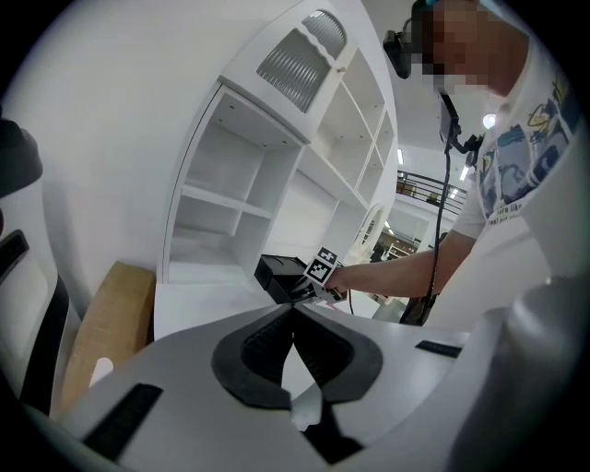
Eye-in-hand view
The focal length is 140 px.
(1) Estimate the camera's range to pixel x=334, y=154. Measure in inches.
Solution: about 29.9 inches
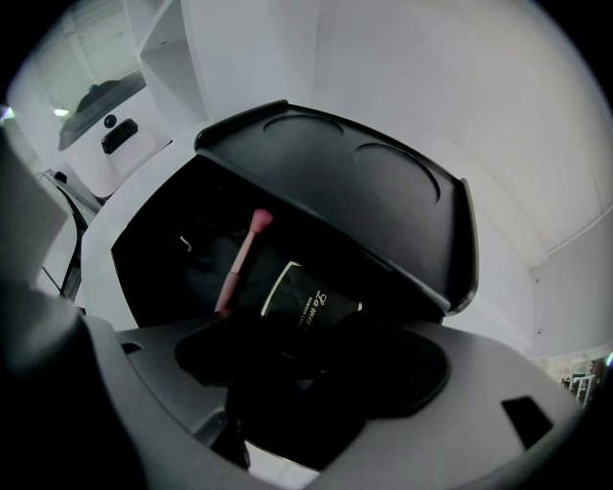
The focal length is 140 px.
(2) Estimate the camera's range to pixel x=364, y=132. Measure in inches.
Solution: about 5.1 inches
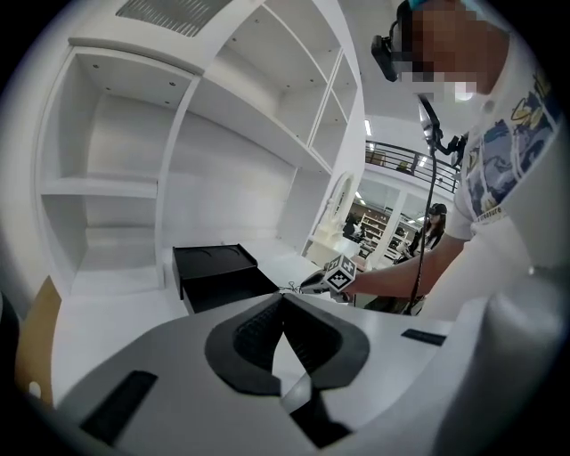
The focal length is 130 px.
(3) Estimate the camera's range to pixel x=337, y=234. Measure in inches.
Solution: about 63.6 inches
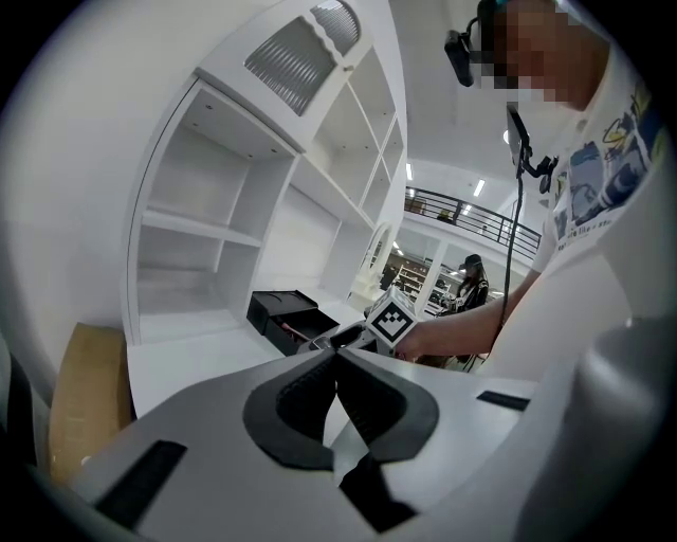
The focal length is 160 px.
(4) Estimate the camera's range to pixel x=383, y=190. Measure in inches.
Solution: about 36.3 inches
